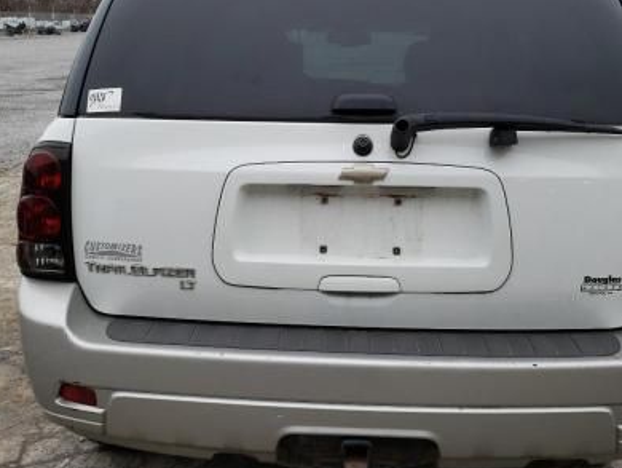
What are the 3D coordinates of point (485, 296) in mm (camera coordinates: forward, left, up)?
(2308, -500, -178)

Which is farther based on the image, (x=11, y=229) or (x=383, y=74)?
(x=11, y=229)

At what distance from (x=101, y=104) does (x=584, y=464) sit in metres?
1.83

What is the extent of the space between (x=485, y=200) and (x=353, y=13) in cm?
73

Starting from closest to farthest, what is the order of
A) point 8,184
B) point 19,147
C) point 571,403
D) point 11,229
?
point 571,403 < point 11,229 < point 8,184 < point 19,147

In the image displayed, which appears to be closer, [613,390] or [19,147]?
[613,390]

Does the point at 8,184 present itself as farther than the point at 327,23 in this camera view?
Yes

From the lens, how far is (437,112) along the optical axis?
7.51ft

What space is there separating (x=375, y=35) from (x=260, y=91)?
1.42 ft

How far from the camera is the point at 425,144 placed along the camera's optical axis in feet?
7.45

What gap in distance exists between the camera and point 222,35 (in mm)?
2432

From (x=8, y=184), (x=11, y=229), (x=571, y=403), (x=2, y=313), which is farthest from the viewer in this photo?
(x=8, y=184)

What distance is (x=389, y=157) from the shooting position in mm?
2264

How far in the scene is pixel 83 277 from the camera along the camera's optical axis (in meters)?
2.40

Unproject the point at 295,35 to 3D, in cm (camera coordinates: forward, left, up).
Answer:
(244, 5, 60)

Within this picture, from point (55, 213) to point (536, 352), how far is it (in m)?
1.45

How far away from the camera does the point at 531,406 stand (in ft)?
7.30

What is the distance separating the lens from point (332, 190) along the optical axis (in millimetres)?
2301

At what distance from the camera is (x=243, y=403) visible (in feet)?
7.37

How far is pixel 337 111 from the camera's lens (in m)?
2.30

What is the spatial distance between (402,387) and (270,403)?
367mm

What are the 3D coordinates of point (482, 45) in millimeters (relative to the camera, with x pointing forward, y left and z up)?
(2392, -511, 561)

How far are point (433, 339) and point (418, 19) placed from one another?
0.97 m
